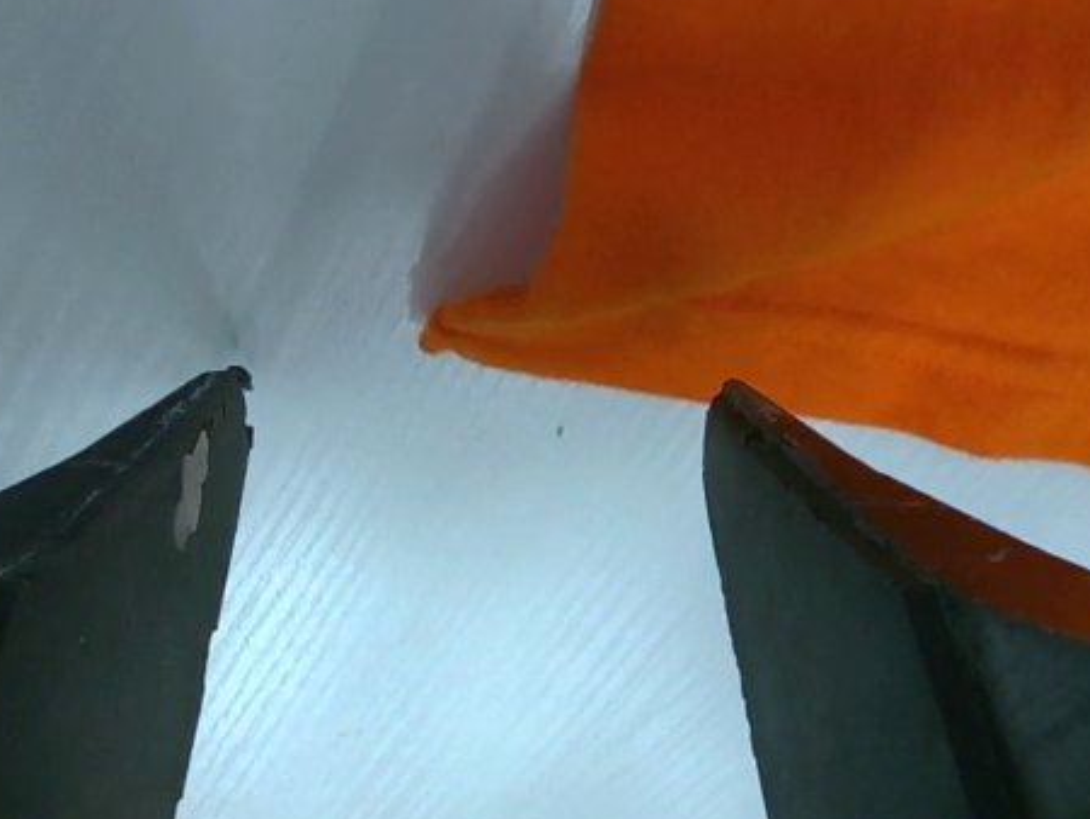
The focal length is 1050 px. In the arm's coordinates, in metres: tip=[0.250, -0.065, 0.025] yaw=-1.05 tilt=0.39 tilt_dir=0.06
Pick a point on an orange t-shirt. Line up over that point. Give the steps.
Orange t-shirt: at (1023, 187)
Going straight down, the gripper lands at: (448, 349)
Offset right in the image: about 0.090 m
Offset up in the image: about 0.024 m
Image right, in the arm's axes = (cos(yaw), sin(yaw)) = (cos(-1.05), sin(-1.05)) = (0.498, -0.867)
Image up, in the arm's axes = (-sin(yaw), cos(yaw)) = (0.867, 0.498)
Move = offset right * image right + offset up * image up = 0.090 * (0.498, -0.867) + 0.024 * (0.867, 0.498) = (0.066, -0.066) m
Target = tip + move = (0.250, -0.065) + (0.066, -0.066) = (0.316, -0.131) m
Distance to move = sqrt(0.066^2 + (-0.066)^2) = 0.093 m
Already lined up (within 0.02 m)? 0.093 >= 0.02, so no
